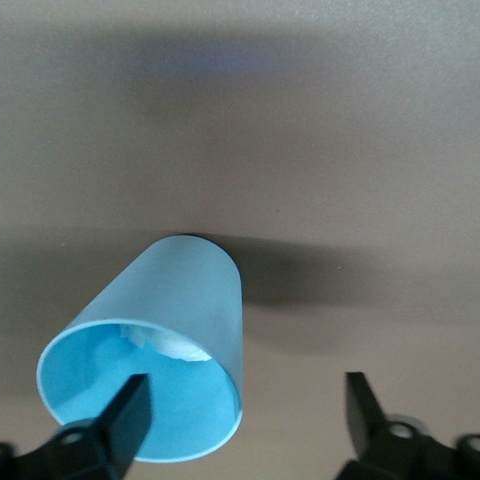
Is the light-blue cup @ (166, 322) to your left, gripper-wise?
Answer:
Yes
